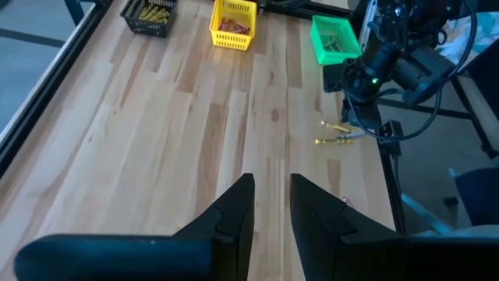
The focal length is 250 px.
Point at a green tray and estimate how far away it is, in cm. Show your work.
Pixel: (335, 42)
Opposite edges: (312, 43), (353, 31)
Size in the image = sqrt((353 - 312)**2 + (43 - 31)**2) = 43 px
True size ~ 12.8 cm
Depth = focal length * true size / size in the image = 250 * 12.8 / 43 = 74.4 cm
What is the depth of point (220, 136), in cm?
53.7
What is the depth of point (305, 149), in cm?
55.4
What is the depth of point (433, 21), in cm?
36.8
